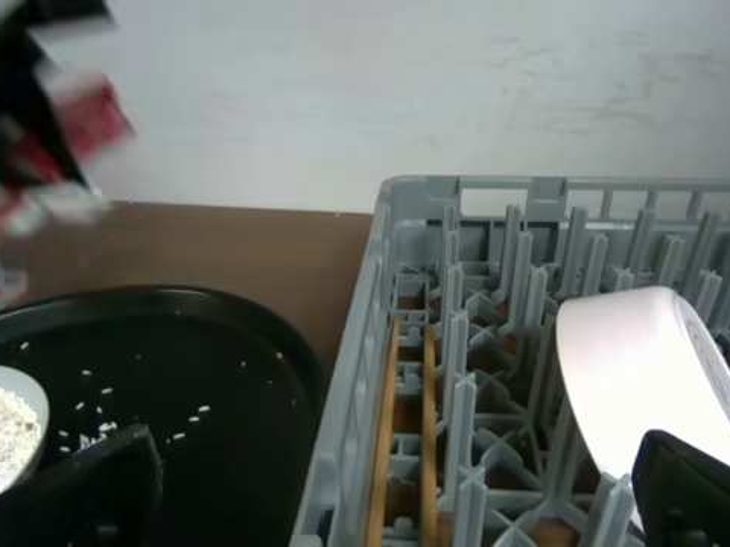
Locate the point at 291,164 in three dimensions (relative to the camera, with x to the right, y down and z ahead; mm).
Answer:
(-96, -142, 652)

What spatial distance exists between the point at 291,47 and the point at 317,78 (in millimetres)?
44

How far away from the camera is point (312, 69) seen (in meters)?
0.589

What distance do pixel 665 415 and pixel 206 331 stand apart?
1.134ft

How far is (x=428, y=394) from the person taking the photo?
1.094 feet

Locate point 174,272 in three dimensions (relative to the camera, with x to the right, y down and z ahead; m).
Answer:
(-0.202, -0.001, 0.533)

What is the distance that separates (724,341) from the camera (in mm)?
367

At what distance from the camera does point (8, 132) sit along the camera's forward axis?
276 mm

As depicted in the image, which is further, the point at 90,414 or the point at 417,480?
the point at 90,414

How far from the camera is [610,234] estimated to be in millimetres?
437

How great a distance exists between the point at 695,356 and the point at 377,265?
18.3 centimetres

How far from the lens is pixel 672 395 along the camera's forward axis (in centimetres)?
19.6

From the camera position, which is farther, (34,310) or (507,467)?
(34,310)

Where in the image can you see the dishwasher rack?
(362, 379)

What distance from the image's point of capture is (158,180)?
0.702 metres

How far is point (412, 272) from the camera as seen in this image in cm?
48.6

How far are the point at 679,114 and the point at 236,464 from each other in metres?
0.571

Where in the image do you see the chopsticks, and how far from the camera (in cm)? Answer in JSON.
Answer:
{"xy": [429, 414], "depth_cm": 32.0}

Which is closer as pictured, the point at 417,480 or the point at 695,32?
the point at 417,480
